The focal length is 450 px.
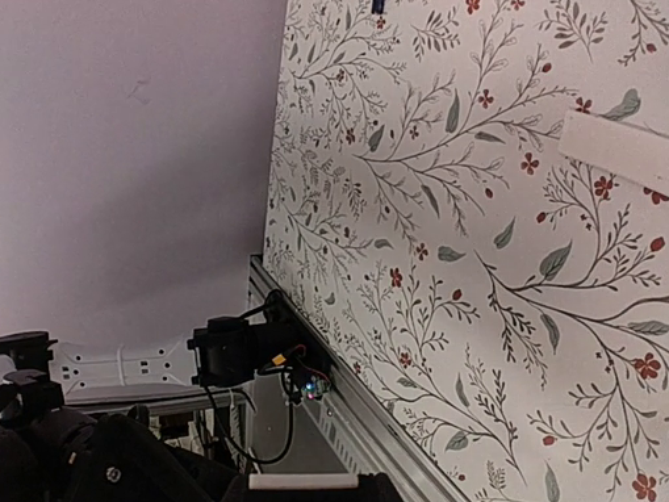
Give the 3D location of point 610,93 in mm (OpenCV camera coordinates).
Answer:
(159, -90, 214)

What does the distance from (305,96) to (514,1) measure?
34.4cm

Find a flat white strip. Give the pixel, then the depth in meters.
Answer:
(645, 166), 0.200 meters

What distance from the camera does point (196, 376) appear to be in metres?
0.532

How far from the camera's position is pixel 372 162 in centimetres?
44.0

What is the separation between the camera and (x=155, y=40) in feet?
1.904

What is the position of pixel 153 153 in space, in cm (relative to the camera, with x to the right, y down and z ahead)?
(-27.8, -15.3, 64.3)

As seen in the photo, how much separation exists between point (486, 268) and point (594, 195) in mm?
102

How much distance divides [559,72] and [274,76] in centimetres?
52.7

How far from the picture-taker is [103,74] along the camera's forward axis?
564mm

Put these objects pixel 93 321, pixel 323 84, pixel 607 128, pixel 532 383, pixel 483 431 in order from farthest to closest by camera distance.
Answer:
1. pixel 93 321
2. pixel 323 84
3. pixel 483 431
4. pixel 532 383
5. pixel 607 128

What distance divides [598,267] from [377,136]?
0.843 feet

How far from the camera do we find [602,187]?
0.745 ft

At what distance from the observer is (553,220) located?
0.260 m

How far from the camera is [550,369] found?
264 millimetres

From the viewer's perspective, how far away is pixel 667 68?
0.591 feet

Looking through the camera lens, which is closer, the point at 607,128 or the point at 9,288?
the point at 607,128

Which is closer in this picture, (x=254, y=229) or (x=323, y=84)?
(x=323, y=84)
